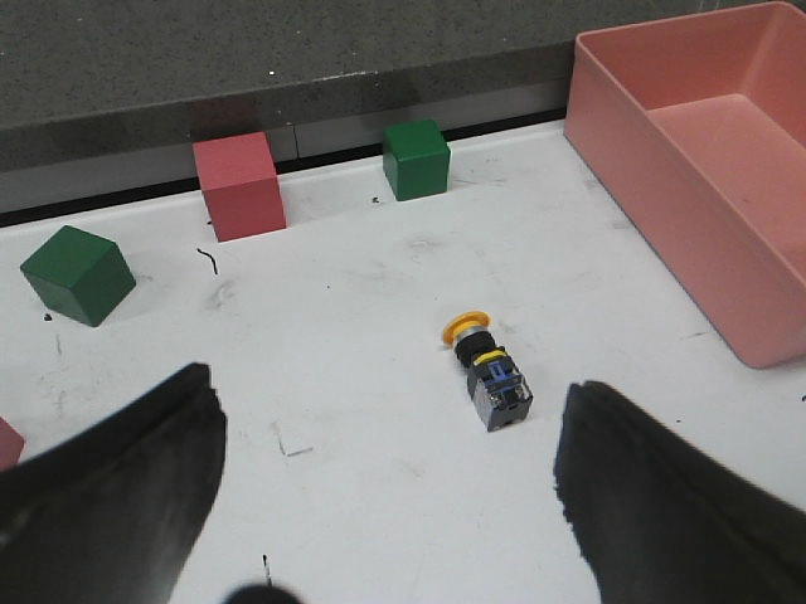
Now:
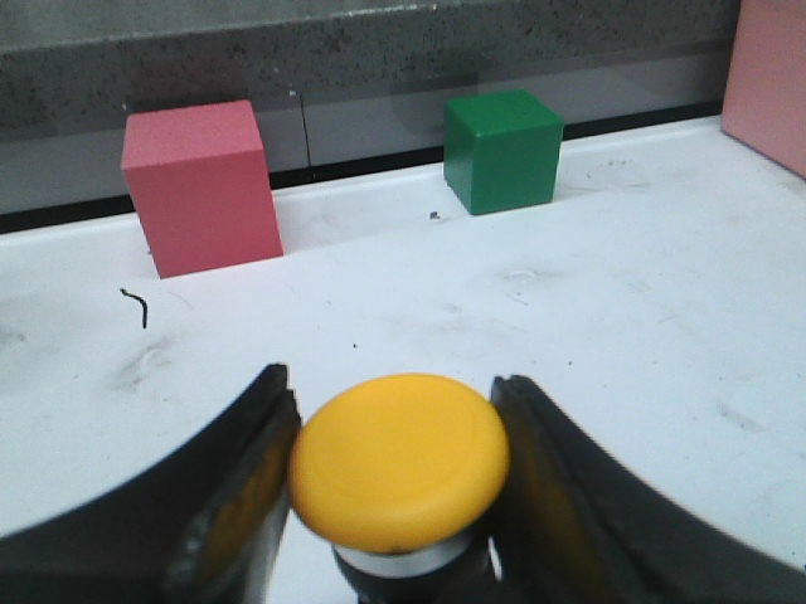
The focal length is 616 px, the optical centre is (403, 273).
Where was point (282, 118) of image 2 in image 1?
[281, 131]
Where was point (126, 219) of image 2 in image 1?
[189, 196]
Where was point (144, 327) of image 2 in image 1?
[216, 273]
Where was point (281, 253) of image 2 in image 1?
[285, 226]
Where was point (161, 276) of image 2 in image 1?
[219, 240]
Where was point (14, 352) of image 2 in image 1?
[150, 287]
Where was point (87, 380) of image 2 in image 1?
[193, 303]
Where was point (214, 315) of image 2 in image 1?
[252, 266]
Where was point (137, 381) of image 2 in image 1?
[219, 305]
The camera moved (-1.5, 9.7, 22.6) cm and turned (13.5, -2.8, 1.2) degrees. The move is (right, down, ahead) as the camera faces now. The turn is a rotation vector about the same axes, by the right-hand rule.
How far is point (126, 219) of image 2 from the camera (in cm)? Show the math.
Same point in image 1: (189, 196)
Lens distortion: small
Without the rotation = (189, 196) rotated by (-13.5, 2.8, -1.2) degrees = (222, 346)
Disparity in y = 346 − 219 = 127 px
Pixels from centre = 346 − 273 = 73 px
Depth = (focal length × move down − pixels from centre × move ahead) ÷ disparity = (616 × 9.7 − 73 × 22.6) ÷ 127 = (5975.2 − 1649.8) ÷ 127 = 4325.4 ÷ 127 = 34.1 cm
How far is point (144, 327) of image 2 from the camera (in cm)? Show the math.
Same point in image 1: (216, 273)
Lens distortion: small
Without the rotation = (216, 273) rotated by (-13.5, 2.8, -1.2) degrees = (245, 424)
Disparity in x = 245 − 144 = 101 px
Pixels from centre = 245 − 403 = -158 px
Depth = (focal length × move right − pixels from centre × move ahead) ÷ disparity = (616 × (-1.5) − (-158) × 22.6) ÷ 101 = (-924 − (-3570.8)) ÷ 101 = 2646.8 ÷ 101 = 26.2 cm
